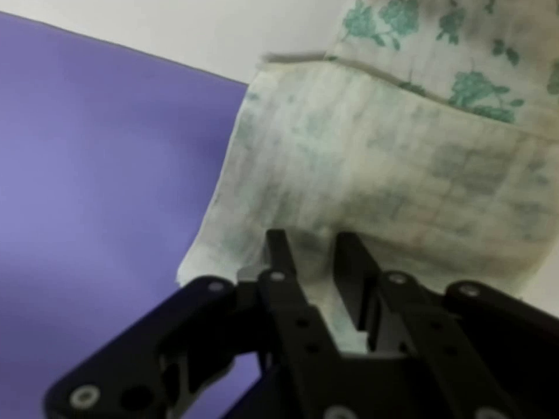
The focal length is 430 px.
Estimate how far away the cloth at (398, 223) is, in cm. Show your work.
True size ≈ 13.4 cm
Edge pixels: (225, 158), (531, 274)
Apparent size = √((531 - 225)² + (274 - 158)²) = 327 px
Depth = focal length × true size / apparent size = 430 × 13.4 / 327 = 17.6 cm
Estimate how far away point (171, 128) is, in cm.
17.0
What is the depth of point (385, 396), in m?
0.085
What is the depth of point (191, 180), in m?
0.177
